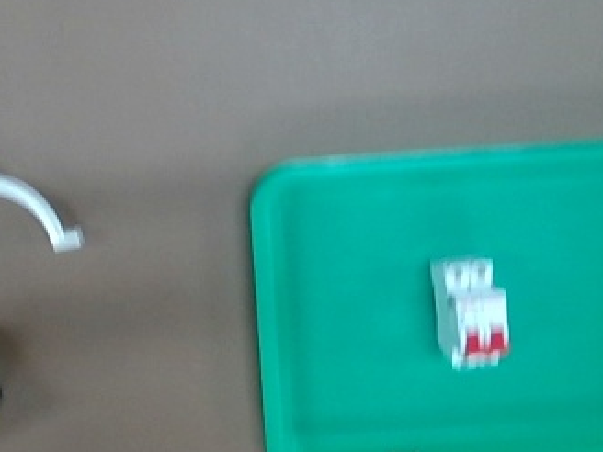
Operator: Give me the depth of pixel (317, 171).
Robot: 537 mm.
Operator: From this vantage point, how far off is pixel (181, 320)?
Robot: 575 mm.
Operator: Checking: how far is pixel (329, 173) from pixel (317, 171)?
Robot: 10 mm.
